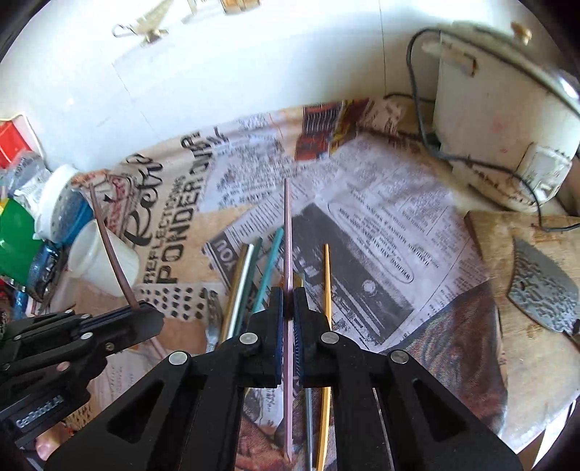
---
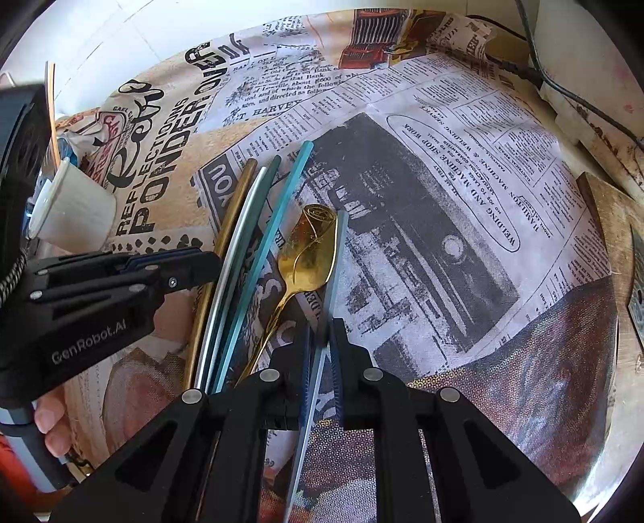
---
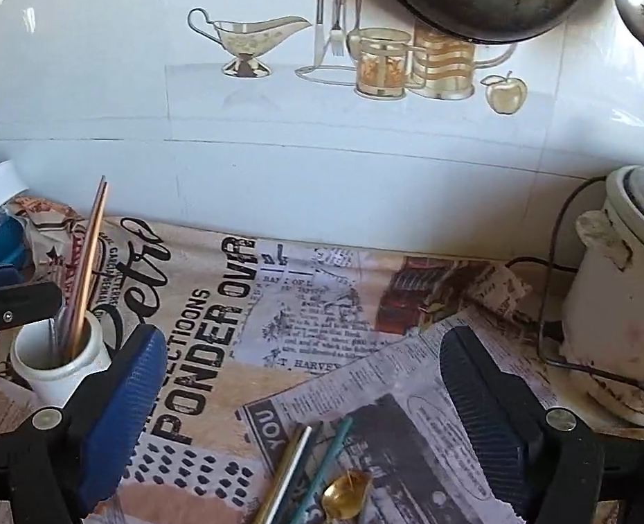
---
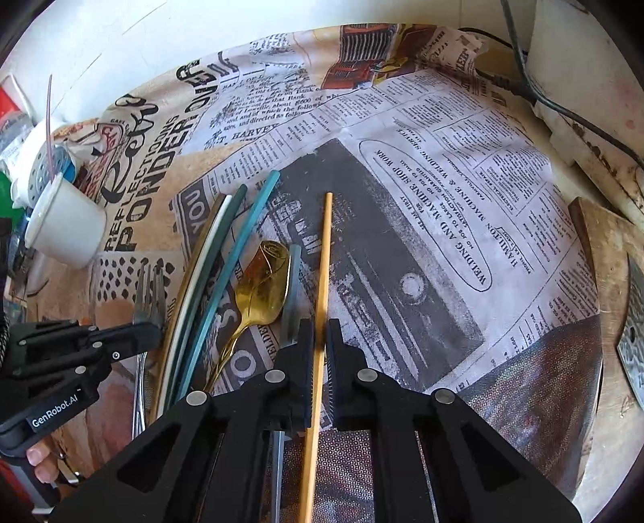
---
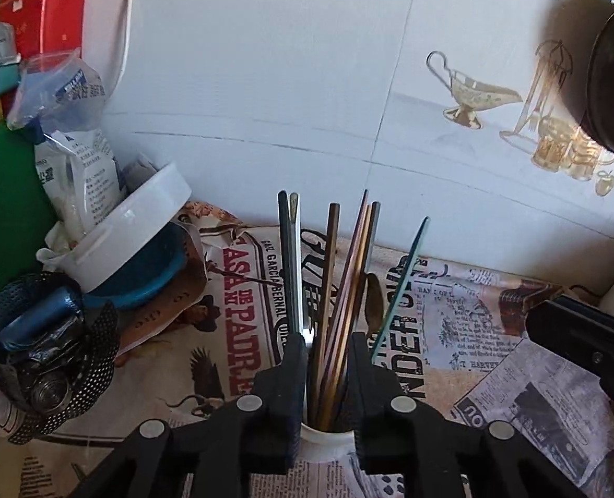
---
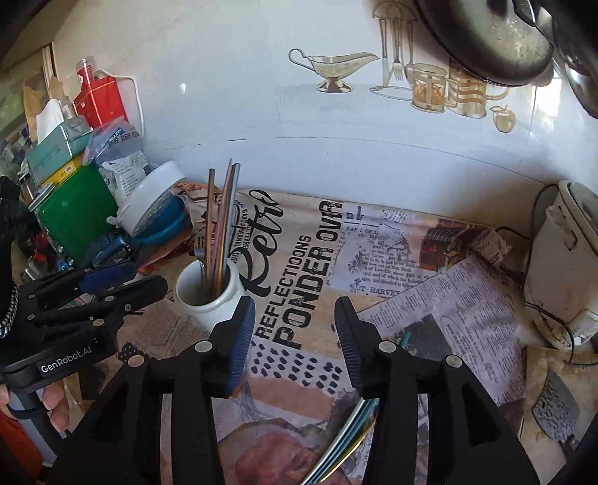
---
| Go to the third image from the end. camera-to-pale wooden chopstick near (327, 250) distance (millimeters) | 140 |
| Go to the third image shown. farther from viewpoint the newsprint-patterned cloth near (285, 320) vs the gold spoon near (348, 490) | newsprint-patterned cloth |
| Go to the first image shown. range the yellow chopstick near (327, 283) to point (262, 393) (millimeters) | 127 |
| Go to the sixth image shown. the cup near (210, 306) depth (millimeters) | 249 |
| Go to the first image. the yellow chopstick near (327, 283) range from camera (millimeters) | 215 |
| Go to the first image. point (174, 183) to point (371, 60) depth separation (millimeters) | 128 |
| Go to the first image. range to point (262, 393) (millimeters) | 175 |
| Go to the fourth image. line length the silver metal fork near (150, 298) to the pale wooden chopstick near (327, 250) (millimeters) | 141 |
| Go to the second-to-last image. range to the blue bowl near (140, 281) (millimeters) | 352 |
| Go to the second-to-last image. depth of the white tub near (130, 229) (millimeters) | 271 |
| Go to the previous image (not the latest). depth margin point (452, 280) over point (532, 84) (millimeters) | 190 |
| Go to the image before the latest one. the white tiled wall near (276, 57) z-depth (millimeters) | 314 |
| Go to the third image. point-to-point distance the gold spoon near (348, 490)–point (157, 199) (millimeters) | 422 |
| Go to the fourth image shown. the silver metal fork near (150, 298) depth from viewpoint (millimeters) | 158 |
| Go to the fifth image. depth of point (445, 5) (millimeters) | 247 |
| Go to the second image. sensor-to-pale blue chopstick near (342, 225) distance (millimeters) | 140 |
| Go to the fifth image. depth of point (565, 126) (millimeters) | 301 |
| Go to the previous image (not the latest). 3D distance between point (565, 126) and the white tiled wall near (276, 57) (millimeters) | 380 |
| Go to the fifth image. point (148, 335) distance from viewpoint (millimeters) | 326 |
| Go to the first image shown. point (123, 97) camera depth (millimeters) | 273 |
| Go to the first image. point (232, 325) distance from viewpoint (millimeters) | 212 |
